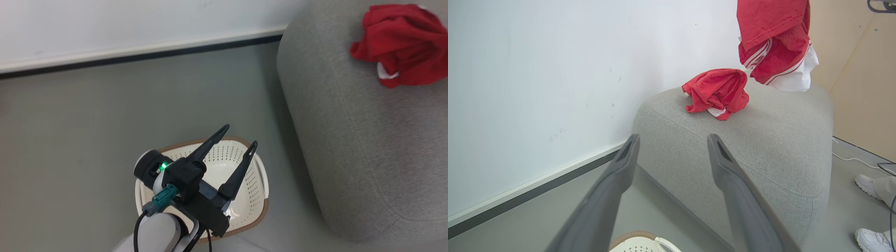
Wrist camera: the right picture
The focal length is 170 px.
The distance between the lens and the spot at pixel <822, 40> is 1.06 m.
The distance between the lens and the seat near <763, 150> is 0.38 m.
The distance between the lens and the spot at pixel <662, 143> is 0.47 m.
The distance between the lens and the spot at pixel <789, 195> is 0.33 m.
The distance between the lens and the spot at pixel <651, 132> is 0.49 m.
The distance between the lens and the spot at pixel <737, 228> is 0.07 m.
